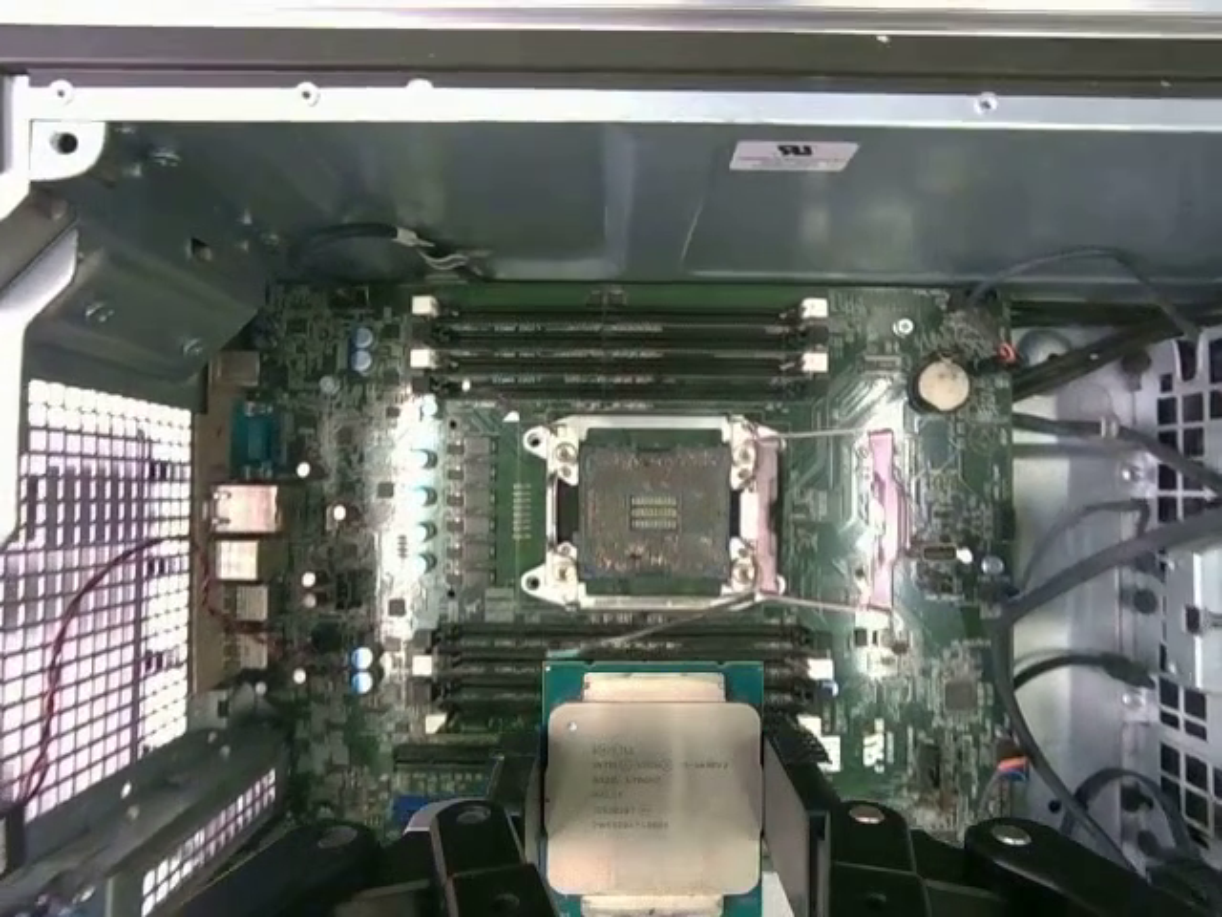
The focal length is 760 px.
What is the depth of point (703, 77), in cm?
15.3
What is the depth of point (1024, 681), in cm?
30.0
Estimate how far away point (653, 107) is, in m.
0.15
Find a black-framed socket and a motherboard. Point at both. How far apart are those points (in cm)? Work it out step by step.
Black-framed socket: at (650, 512), depth: about 29.7 cm
Motherboard: at (898, 575), depth: about 30.0 cm
Difference in the image plane: about 10.2 cm
Depth difference = 30.0 - 29.7 = 0.3 cm
Straight-line distance = sqrt(difference in the image plane^2 + depth difference^2) = sqrt(10.2^2 + 0.3^2) = 10.2 cm
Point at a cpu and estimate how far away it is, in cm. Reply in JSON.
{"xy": [650, 805], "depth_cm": 15.1}
